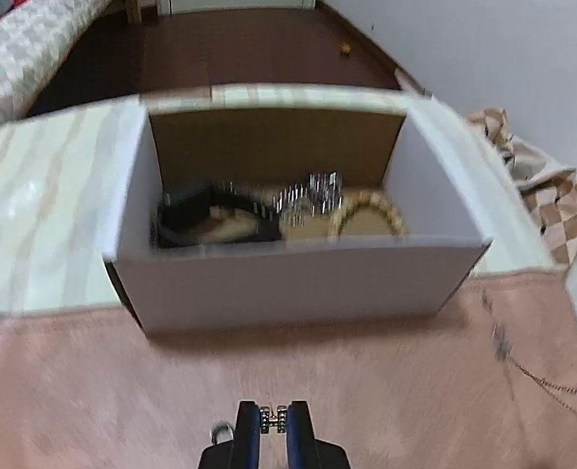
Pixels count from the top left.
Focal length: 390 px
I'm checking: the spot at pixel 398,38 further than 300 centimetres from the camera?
No.
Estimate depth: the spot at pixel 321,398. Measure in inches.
I'd estimate 7.3 inches.
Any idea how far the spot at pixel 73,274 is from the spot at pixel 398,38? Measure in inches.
It comes to 61.5 inches.
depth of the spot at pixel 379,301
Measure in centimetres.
Depth: 20.4 centimetres.
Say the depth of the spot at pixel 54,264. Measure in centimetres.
About 22.1 centimetres from the camera.
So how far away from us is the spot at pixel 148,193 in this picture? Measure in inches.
Close to 8.5 inches.
